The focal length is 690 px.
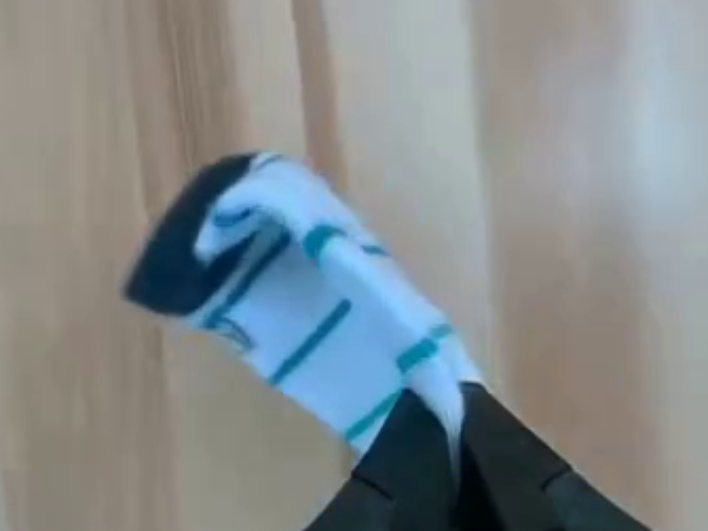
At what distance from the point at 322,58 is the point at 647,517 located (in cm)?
13.3

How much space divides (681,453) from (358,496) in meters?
0.12

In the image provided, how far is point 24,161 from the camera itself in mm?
161

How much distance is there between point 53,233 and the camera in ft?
0.53

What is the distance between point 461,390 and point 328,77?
0.09 meters

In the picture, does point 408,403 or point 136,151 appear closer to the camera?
point 408,403

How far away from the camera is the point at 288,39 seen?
0.523ft

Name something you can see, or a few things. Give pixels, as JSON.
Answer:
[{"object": "striped sock", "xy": [288, 301]}]

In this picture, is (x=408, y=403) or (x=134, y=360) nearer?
(x=408, y=403)

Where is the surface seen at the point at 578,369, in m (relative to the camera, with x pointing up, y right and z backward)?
(-0.024, 0.052, -0.159)

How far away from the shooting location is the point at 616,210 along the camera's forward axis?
158mm

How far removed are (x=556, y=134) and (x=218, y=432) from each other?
10.5 cm

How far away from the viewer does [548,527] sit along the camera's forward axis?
62mm

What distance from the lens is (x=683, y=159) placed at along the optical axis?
157mm

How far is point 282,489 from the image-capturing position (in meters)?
0.16

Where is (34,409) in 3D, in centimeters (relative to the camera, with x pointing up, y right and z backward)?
(-3.5, -7.7, -16.3)

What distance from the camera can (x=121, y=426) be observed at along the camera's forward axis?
163mm
